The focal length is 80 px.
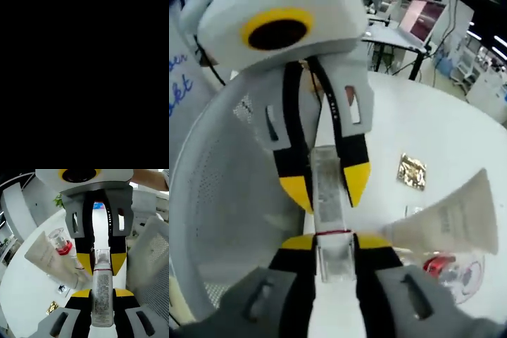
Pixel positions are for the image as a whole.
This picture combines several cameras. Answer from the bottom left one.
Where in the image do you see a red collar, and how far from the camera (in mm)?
(64, 250), 171 mm

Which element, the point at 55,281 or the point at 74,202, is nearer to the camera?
the point at 74,202

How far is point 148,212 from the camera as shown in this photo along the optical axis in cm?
85.3

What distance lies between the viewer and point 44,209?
2301mm

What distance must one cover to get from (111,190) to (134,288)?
230mm

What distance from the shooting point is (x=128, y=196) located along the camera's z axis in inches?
2.44

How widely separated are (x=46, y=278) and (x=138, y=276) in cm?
33.9

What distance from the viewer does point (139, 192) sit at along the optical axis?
2.400 ft

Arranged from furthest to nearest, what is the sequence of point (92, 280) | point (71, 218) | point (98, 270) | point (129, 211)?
1. point (92, 280)
2. point (98, 270)
3. point (71, 218)
4. point (129, 211)

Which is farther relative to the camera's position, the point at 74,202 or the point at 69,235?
the point at 69,235

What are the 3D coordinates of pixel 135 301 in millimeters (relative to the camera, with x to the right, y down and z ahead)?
(49, 49, 58)

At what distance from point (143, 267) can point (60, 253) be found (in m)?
0.209

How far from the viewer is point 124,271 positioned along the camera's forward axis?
222 millimetres

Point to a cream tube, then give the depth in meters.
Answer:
[51,260], 0.142 meters

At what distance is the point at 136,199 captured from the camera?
2.731 feet

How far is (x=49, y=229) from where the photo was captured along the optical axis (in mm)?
725

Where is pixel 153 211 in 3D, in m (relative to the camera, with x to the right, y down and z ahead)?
(1.035, -0.695, 0.794)

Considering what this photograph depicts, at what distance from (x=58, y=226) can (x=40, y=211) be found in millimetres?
2581

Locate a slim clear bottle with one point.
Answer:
(102, 310)

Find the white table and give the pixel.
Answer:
(27, 290)

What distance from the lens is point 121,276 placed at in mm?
216
